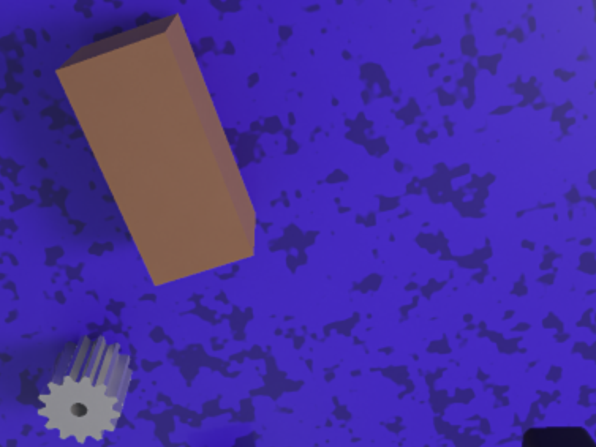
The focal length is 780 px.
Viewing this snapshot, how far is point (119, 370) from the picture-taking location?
256 mm

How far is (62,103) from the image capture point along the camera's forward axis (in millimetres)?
228

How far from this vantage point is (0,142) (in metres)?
0.232

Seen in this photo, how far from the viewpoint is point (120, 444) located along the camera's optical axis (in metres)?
0.280

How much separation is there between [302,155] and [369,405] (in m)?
0.097

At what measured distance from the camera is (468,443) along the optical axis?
0.935 feet

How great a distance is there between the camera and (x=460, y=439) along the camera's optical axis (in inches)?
11.19

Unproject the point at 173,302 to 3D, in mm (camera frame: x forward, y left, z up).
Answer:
(257, 41, -26)

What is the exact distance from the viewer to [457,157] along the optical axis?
23.9 centimetres

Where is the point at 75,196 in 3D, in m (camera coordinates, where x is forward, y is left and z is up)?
(0.240, 0.069, 0.008)

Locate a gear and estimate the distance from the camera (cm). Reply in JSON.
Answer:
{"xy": [86, 389], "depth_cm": 24.2}

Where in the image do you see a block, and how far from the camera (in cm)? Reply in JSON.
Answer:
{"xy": [162, 149], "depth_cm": 20.4}

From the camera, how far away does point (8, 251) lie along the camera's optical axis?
24.7 cm
